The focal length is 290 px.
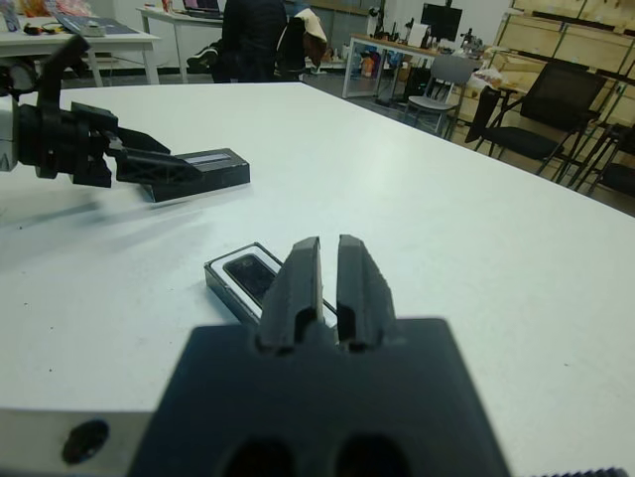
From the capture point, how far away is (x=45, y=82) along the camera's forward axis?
0.753ft

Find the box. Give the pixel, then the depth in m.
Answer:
(221, 279), 0.210 m

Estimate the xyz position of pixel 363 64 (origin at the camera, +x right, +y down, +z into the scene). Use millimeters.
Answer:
(506, -2669, 4116)

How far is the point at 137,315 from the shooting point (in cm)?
20.3

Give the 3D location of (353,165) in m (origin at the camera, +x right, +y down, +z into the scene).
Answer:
(0.040, -0.138, 0.454)

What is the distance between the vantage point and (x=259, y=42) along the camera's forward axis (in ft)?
6.391

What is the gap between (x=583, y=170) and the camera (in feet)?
6.237

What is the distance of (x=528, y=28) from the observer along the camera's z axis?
231.0cm

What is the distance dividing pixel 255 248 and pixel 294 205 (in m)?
0.117

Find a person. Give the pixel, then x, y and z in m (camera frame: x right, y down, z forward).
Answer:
(252, 40), at (-0.494, -1.413, 1.931)

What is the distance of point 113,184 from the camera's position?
0.325 meters

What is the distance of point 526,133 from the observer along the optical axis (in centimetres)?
208.0

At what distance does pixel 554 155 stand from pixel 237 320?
2.351m

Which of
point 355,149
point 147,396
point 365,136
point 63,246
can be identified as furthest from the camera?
point 365,136

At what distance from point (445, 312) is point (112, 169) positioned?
0.399m

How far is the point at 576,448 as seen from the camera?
0.173m

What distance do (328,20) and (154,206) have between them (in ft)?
15.872

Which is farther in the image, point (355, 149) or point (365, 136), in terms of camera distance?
point (365, 136)

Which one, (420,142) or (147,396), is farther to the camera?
(420,142)
